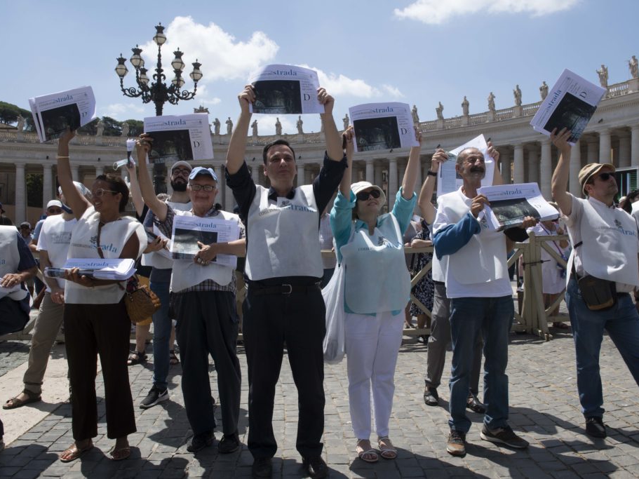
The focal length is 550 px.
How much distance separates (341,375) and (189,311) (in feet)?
8.83

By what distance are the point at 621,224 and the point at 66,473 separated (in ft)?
15.4

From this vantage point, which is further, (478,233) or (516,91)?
(516,91)

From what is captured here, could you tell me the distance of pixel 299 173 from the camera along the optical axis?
6097 centimetres

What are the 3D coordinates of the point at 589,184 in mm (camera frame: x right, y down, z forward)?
(2324, -477, 4723)

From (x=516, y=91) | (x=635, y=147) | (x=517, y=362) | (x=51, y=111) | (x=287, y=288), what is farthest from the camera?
(x=516, y=91)

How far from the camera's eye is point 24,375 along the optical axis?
6.16m

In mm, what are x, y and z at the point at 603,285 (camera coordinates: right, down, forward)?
(2285, 367, 4411)

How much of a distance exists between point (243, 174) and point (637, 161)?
40890mm

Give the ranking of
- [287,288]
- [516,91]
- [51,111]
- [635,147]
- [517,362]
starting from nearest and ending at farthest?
[287,288] → [51,111] → [517,362] → [635,147] → [516,91]

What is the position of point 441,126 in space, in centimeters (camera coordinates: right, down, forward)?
(1159, -1072, 5241)

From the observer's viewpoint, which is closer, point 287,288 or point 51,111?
point 287,288

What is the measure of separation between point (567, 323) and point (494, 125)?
41.3m

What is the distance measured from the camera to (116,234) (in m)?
4.33

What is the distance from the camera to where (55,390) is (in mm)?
6077

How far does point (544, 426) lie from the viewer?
472 cm

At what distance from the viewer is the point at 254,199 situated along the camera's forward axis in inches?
160

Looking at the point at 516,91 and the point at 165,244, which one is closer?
the point at 165,244

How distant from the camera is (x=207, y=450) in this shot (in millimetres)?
4372

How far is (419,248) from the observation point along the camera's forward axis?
8.25 meters

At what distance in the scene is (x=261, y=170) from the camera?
207ft

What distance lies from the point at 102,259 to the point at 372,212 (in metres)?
2.07

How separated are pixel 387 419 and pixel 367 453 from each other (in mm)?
317
